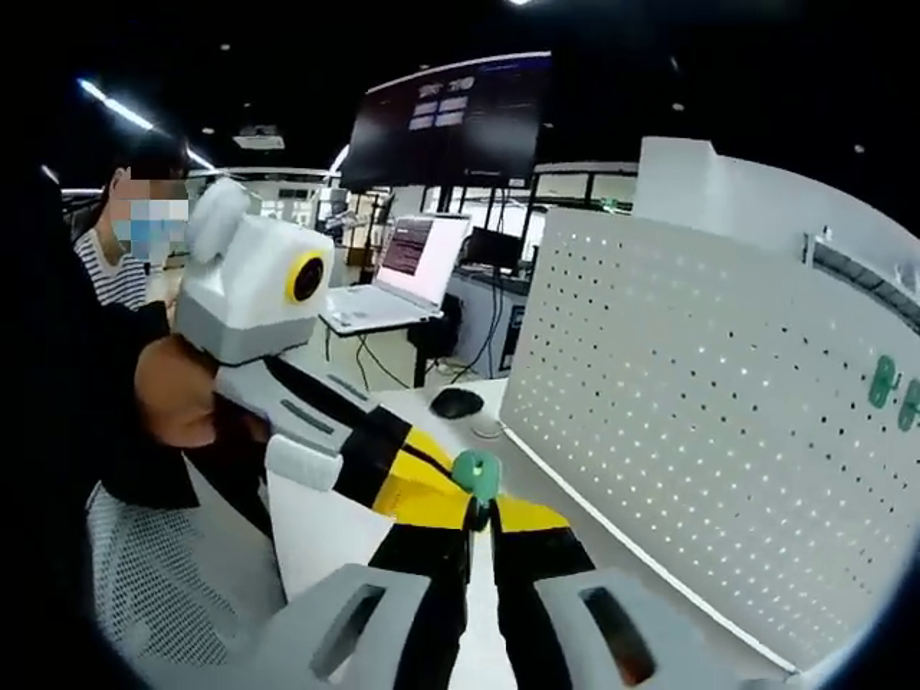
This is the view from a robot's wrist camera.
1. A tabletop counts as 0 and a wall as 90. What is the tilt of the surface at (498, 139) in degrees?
88
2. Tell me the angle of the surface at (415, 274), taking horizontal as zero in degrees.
77
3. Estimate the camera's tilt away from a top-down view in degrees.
71
